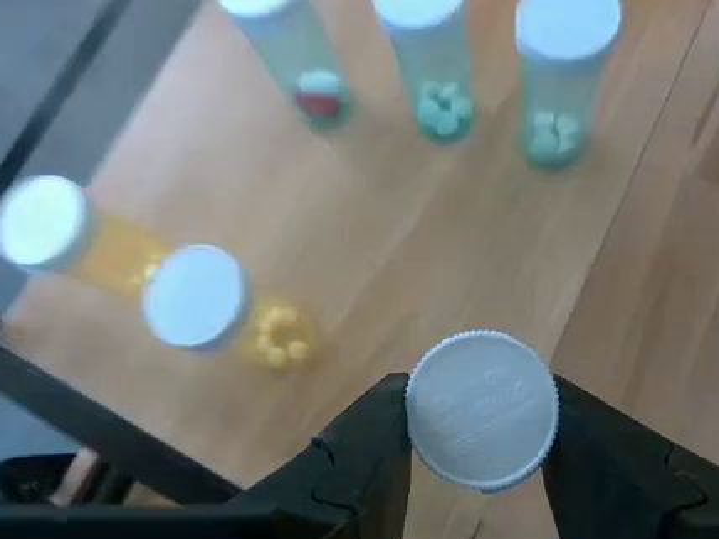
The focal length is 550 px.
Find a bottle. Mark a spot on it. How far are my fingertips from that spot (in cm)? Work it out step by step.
Where the fingertips would meet: at (484, 402), depth ≈ 11.0 cm
Bottle: at (479, 412), depth ≈ 9.1 cm
Ahead = object depth − fingertip depth = 9.1 − 11.0 = -1.9 cm
Right of the fingertips ≈ -0.2 cm
Down from the fingertips ≈ -0.1 cm
Total distance = √(ahead² + right² + down²) = √((-1.9)² + (-0.2)² + (-0.1)²) = 1.9 cm
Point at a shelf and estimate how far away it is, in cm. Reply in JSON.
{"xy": [395, 219], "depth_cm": 19.7}
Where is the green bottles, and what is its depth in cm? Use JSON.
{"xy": [566, 41], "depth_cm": 13.8}
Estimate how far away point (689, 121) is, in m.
0.34
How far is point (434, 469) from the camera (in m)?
0.09
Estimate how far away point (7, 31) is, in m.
1.59
